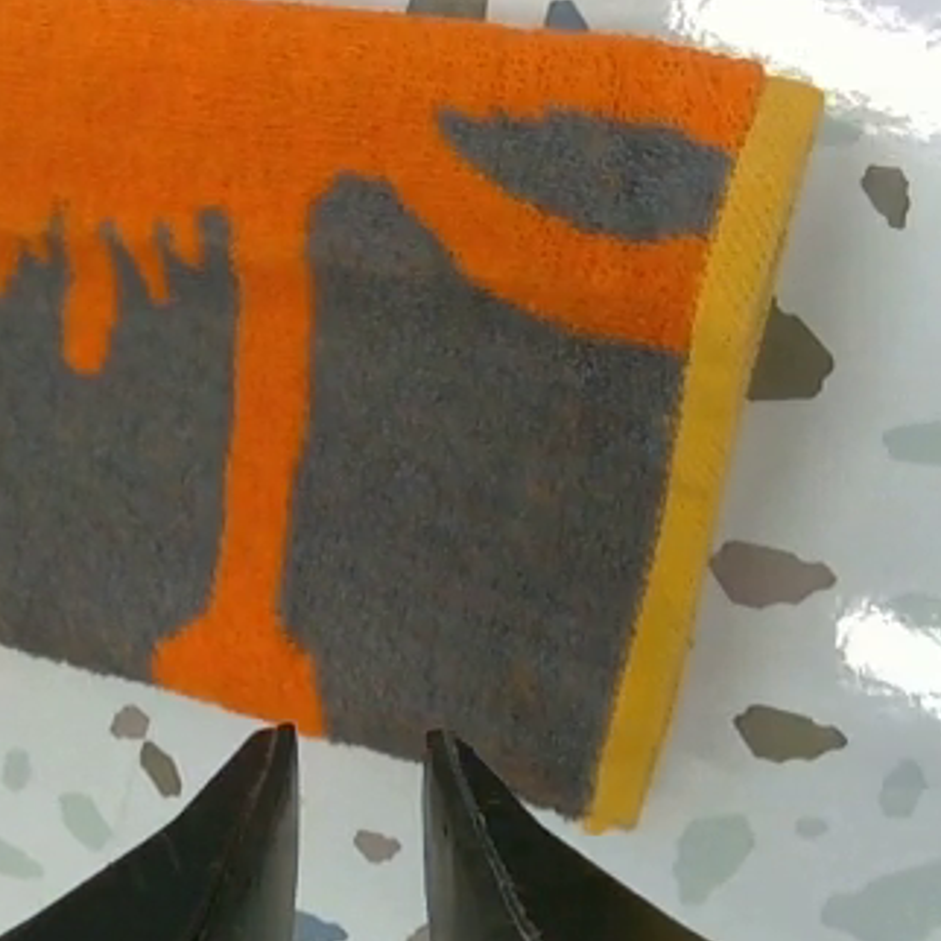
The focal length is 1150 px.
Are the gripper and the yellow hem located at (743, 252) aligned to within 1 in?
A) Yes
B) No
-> B)
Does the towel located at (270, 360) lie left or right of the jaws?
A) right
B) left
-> B)
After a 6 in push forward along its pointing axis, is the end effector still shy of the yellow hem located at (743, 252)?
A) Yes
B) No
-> B)
